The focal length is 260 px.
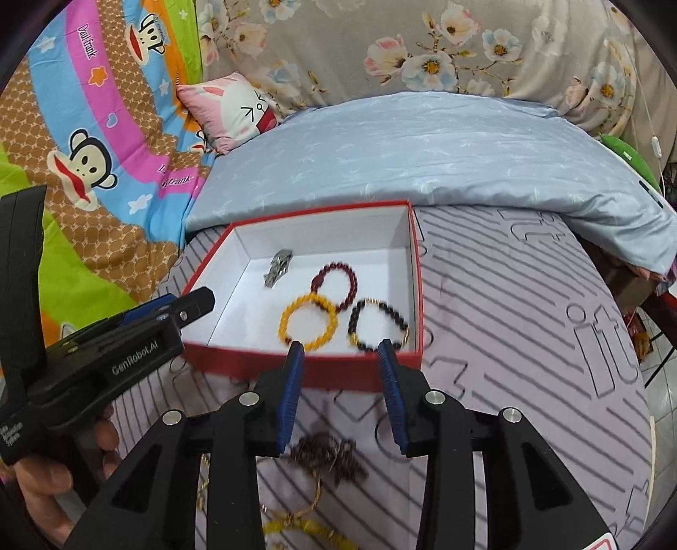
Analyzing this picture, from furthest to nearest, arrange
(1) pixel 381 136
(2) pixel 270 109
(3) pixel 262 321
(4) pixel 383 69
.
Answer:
(2) pixel 270 109
(4) pixel 383 69
(1) pixel 381 136
(3) pixel 262 321

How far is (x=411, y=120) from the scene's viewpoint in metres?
0.620

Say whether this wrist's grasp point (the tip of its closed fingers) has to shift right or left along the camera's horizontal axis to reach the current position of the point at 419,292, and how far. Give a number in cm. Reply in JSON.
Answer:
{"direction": "right", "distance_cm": 5.4}

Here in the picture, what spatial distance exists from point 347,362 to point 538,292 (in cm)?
21.4

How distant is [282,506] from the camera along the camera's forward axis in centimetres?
14.2

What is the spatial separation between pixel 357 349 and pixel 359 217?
0.146m

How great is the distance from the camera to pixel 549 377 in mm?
158

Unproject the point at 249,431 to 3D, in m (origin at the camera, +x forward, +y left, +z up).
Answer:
(0.064, 0.026, -0.043)

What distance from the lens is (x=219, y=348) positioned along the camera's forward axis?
0.176 metres

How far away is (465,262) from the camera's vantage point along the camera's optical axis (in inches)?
10.56

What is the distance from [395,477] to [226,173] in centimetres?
69.7

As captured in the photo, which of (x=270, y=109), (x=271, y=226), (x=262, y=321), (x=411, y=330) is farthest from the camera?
(x=270, y=109)

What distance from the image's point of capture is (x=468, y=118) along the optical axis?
0.601 m

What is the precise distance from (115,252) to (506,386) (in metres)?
0.604

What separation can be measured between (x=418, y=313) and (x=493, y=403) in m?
0.099

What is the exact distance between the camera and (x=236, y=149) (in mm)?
775

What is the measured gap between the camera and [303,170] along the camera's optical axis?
0.467 meters

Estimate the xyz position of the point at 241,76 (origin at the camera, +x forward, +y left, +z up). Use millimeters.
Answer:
(799, 422, 889)

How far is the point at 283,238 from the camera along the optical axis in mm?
324

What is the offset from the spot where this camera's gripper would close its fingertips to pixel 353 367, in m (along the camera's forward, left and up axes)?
(0.032, -0.008, -0.016)

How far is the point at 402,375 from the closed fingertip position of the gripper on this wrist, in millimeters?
46

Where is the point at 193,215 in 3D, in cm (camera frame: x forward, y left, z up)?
(45.0, 29.2, 13.7)

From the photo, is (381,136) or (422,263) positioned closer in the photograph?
(422,263)

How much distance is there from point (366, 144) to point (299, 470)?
57.8cm

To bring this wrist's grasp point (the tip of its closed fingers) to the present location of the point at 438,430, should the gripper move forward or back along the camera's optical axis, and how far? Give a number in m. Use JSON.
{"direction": "back", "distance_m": 0.068}

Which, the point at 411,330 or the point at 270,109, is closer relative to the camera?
the point at 411,330

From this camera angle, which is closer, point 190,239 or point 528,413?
point 528,413
